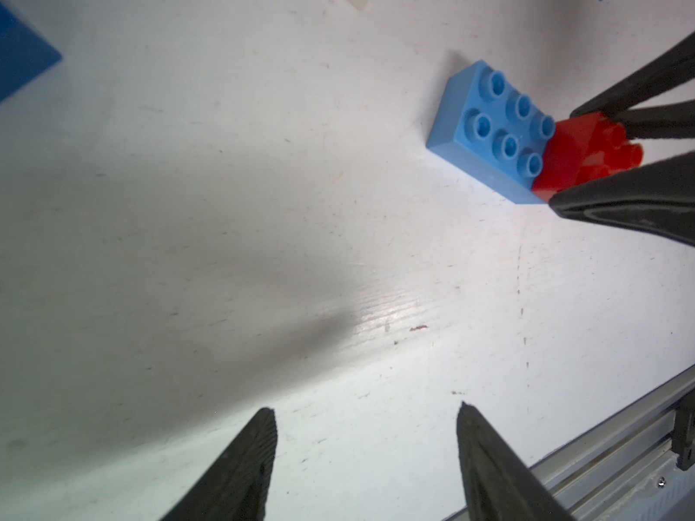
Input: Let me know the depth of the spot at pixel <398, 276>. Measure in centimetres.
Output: 13.2cm.
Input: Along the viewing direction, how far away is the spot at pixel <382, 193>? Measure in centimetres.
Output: 12.2cm.
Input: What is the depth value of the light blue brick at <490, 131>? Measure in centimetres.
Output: 11.0cm.
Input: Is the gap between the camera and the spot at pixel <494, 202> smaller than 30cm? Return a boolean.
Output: True
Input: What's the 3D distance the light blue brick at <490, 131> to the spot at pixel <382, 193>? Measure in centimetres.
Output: 4.8cm.
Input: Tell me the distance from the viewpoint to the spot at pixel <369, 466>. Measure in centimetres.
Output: 14.5cm.
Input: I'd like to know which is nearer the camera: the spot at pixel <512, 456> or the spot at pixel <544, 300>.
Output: The spot at pixel <512, 456>.
